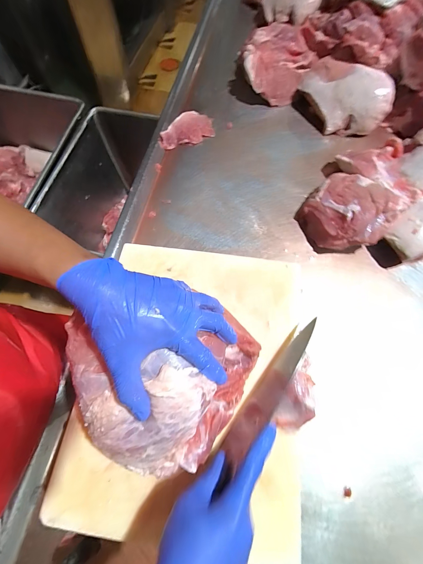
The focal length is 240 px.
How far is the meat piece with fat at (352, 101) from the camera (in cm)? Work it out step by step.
Edge pixels: (297, 89), (395, 89)
Actual span ~ 27.4 cm
Span in the image = 395 - 297 = 98 px
Distance = focal length * actual span / span in the image = 240 * 27.4 / 98 = 67.1 cm
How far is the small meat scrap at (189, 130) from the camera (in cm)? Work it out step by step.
Edge pixels: (158, 142), (213, 128)
Actual span ~ 15.9 cm
Span in the image = sqrt((213 - 158)**2 + (142 - 128)**2) = 57 px
Distance = focal length * actual span / span in the image = 240 * 15.9 / 57 = 66.9 cm
